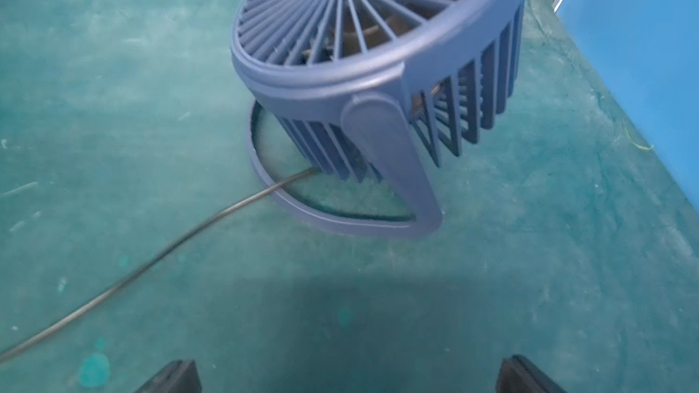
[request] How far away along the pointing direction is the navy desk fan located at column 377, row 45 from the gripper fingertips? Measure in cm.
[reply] 5.9 centimeters
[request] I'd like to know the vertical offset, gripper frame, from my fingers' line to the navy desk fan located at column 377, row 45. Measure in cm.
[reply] up 8.4 centimeters
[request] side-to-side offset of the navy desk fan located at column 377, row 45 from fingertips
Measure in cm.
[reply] right 0.8 centimeters
